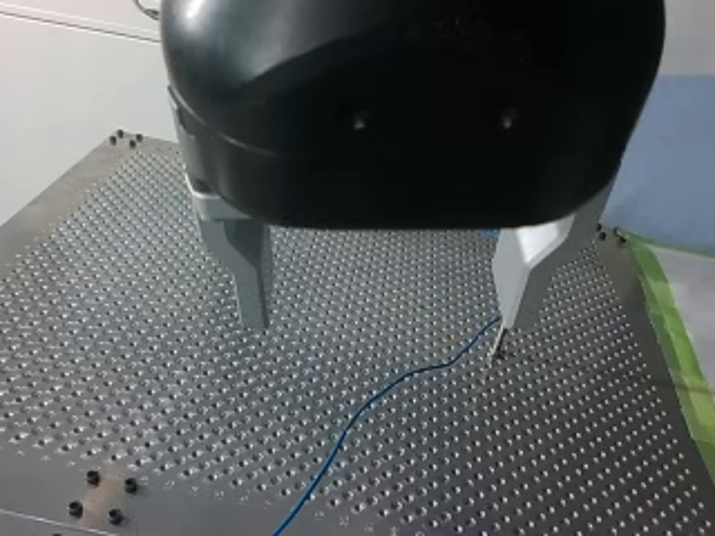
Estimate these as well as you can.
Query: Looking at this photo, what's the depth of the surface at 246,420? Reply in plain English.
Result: The distance between the lens and the surface at 246,420 is 59.8 centimeters.
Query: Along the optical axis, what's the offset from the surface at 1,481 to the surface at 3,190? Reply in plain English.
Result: Relative to the surface at 1,481, the surface at 3,190 is further back by 120.6 centimeters.
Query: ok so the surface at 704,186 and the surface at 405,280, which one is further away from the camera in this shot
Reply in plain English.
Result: Seen from the camera, of the surface at 704,186 and the surface at 405,280 the further one is the surface at 704,186.
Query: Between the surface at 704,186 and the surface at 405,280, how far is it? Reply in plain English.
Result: The vector from the surface at 405,280 to the surface at 704,186 has a length of 72.4 centimeters.
